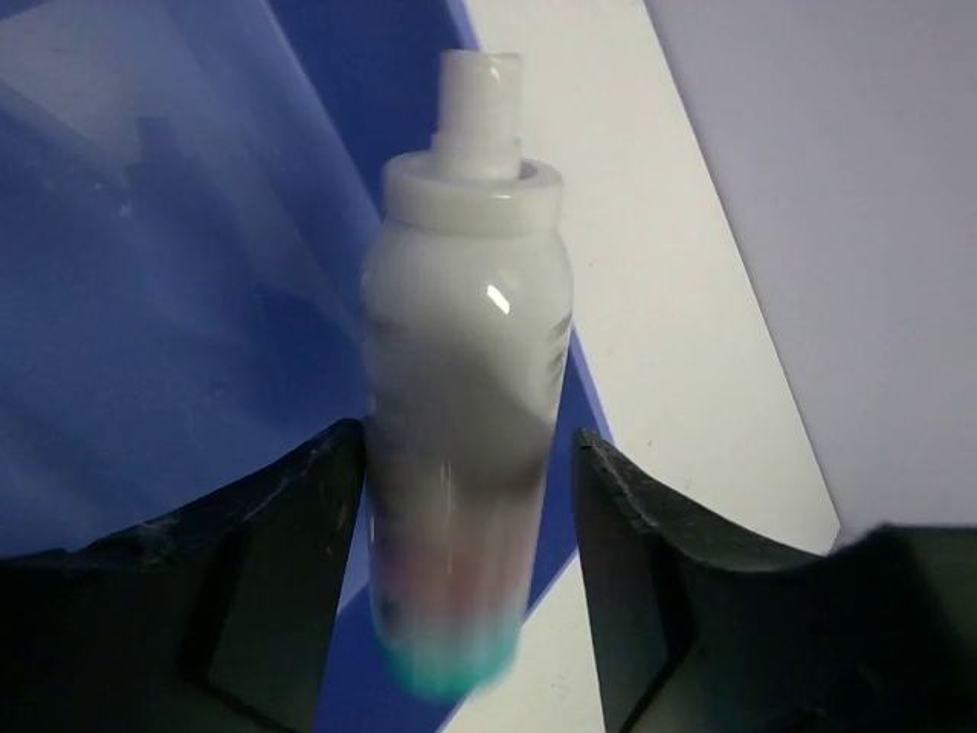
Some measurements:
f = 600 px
| the small white plastic bottle @ column 466, row 281 depth from viewpoint (meters) | 0.109 |
| sideways offset of the small white plastic bottle @ column 466, row 281 from fingertips (meters) | right by 0.002 |
